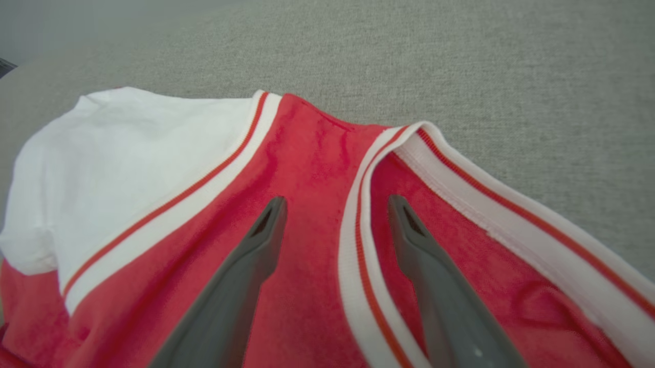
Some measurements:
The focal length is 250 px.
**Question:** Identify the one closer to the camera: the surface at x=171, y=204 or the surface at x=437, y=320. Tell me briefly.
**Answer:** Going with the surface at x=437, y=320.

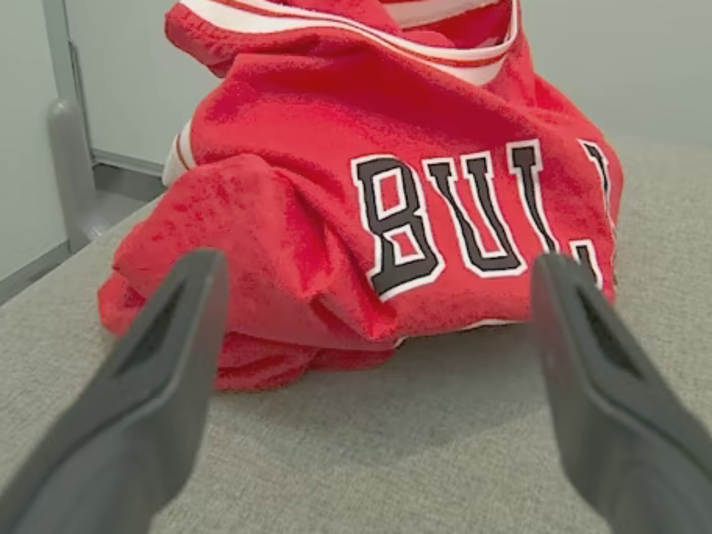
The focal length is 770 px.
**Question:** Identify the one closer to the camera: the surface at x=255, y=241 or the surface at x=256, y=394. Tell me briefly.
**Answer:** Going with the surface at x=255, y=241.

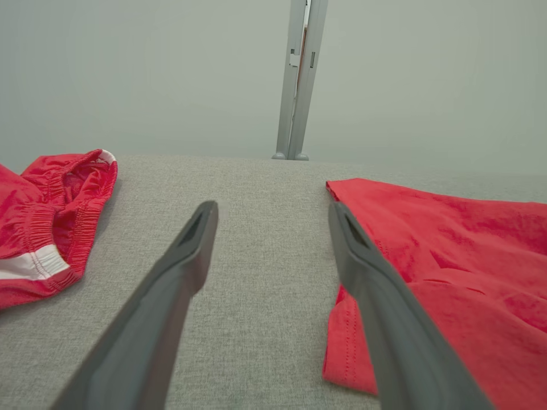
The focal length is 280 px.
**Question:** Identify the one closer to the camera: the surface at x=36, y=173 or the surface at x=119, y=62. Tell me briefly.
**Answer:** Going with the surface at x=36, y=173.

